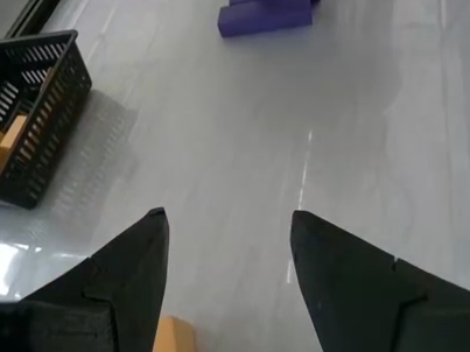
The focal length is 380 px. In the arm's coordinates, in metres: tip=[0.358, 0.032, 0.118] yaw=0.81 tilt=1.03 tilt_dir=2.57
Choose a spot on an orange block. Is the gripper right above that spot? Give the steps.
Orange block: at (174, 343)
Going straight down, the gripper lands at: (282, 324)
Error right in the image: about -0.050 m
Error up in the image: about -0.012 m
Image right, in the arm's axes = (cos(yaw), sin(yaw)) = (cos(0.81), sin(0.81)) = (0.689, 0.724)
Image up, in the arm's axes = (-sin(yaw), cos(yaw)) = (-0.724, 0.689)
Move = error right * image right + error up * image up = -0.050 * (0.689, 0.724) + (-0.012) * (-0.724, 0.689) = (-0.026, -0.044) m
Goal = tip + move = (0.358, 0.032) + (-0.026, -0.044) = (0.332, -0.012) m
Distance to move = sqrt((-0.026)^2 + (-0.044)^2) = 0.051 m
Lined up (within 0.02 m)? 0.051 >= 0.02, so no
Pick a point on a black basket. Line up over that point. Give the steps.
Black basket: at (60, 86)
Going straight down, the gripper lands at: (282, 324)
Error right in the image: about -0.145 m
Error up in the image: about 0.178 m
Image right, in the arm's axes = (cos(yaw), sin(yaw)) = (cos(0.81), sin(0.81)) = (0.689, 0.724)
Image up, in the arm's axes = (-sin(yaw), cos(yaw)) = (-0.724, 0.689)
Move = error right * image right + error up * image up = -0.145 * (0.689, 0.724) + 0.178 * (-0.724, 0.689) = (-0.229, 0.018) m
Goal = tip + move = (0.358, 0.032) + (-0.229, 0.018) = (0.129, 0.050) m
Distance to move = sqrt((-0.229)^2 + 0.018^2) = 0.230 m
Lined up before moving (within 0.02 m)? 0.230 >= 0.02, so no
